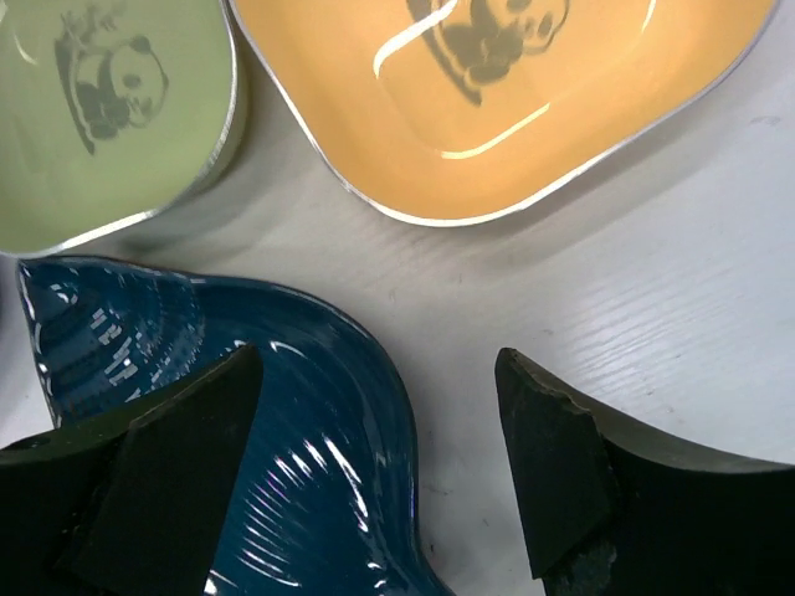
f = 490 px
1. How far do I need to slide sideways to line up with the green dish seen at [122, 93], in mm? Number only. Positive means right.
-110
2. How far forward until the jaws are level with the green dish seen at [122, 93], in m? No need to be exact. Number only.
0.11
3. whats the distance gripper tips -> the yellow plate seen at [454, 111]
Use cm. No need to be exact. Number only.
9
